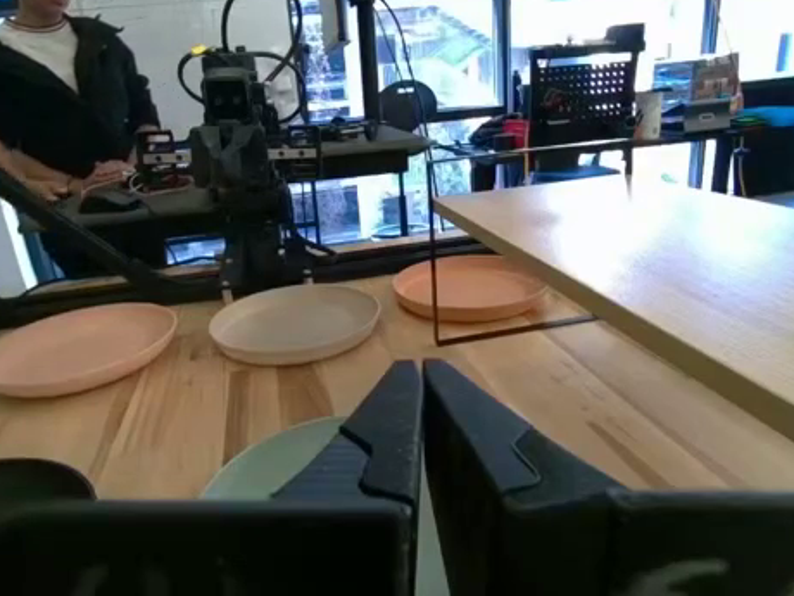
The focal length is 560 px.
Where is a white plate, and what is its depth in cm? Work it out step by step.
Pixel: (297, 325)
Endpoints: (215, 338), (378, 311)
Size in pixels = sqrt((378 - 215)^2 + (338 - 311)^2) = 165 px
True size ≈ 18.1 cm
Depth = focal length * true size / size in pixels = 560 * 18.1 / 165 = 61.4 cm
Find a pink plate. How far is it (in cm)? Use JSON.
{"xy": [71, 353], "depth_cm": 61.0}
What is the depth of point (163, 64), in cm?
260.7
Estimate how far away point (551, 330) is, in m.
0.570
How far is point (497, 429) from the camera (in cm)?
7.4
